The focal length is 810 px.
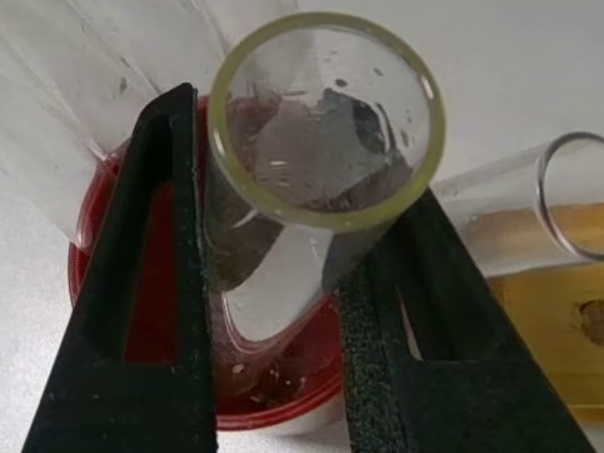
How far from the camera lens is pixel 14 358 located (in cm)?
29.0

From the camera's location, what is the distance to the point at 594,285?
17.9cm

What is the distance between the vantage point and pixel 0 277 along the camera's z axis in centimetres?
30.0

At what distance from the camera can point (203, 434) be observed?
7.6 cm

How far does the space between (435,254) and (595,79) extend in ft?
0.689

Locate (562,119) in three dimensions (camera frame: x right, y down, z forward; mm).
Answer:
(86, -37, 282)

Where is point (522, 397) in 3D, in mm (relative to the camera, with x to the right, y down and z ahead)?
(20, 16, 82)

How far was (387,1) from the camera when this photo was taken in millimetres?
305

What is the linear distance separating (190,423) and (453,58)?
24.1 centimetres

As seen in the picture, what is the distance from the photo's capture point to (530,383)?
0.273 ft

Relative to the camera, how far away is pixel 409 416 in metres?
0.079

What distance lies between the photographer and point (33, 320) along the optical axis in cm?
29.3

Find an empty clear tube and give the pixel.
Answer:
(307, 184)
